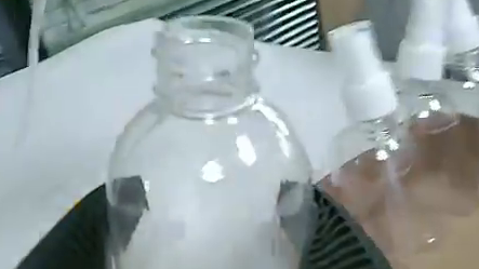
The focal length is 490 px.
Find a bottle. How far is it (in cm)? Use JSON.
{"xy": [211, 190], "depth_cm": 9.7}
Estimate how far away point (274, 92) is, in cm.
45.4
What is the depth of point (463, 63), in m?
0.268
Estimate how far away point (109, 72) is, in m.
0.536
